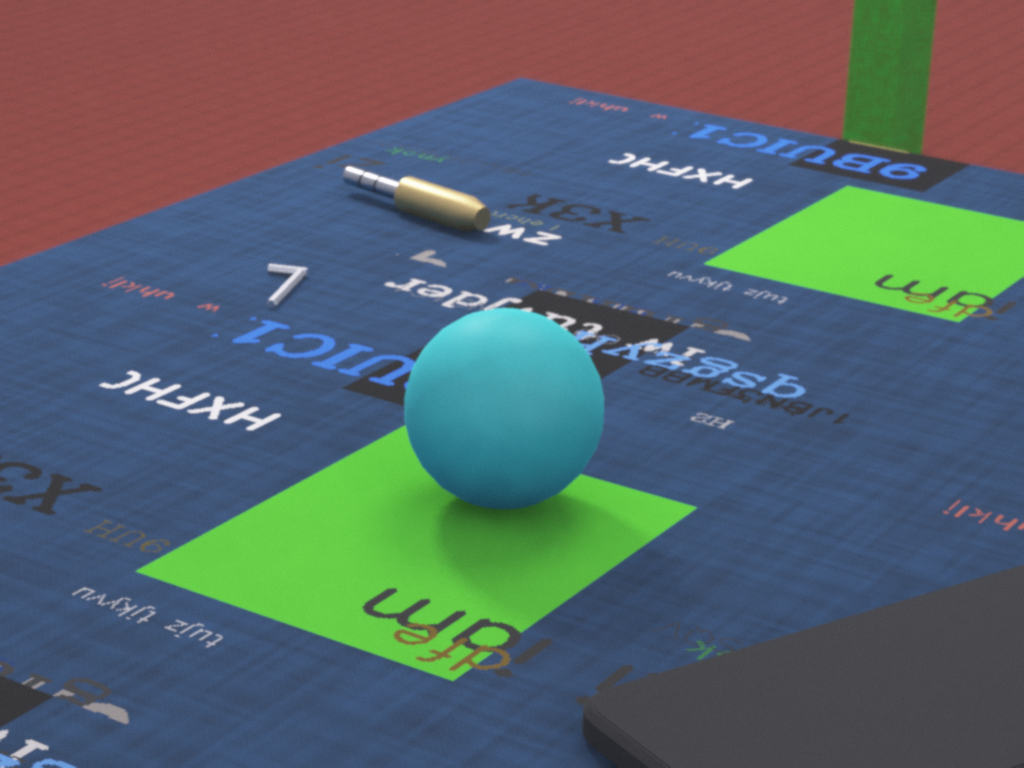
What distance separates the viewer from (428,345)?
586 mm

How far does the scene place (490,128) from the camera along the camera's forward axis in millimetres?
921

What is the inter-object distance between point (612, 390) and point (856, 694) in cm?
19.2

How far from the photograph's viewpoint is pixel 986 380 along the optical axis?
2.259 feet

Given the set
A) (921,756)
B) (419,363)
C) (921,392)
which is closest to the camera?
(921,756)

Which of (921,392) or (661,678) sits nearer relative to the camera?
(661,678)

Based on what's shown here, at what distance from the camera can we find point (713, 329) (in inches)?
28.36

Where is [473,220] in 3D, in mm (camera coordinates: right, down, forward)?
(-13, -55, 792)

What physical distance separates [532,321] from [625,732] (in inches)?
5.28

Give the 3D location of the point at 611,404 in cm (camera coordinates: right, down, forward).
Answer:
(2.8, 0.6, 66.2)

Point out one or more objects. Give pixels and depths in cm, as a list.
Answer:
- plug [425, 199]: 80.3 cm

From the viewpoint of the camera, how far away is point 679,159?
35.04 inches

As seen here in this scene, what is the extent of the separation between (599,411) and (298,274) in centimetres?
19.1

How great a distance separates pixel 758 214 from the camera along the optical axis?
83.0cm

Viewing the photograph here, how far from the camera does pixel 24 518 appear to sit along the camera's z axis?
58.0 centimetres

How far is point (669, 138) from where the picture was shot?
3.007 ft

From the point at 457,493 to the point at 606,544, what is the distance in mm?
39

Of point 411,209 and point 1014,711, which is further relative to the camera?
point 411,209
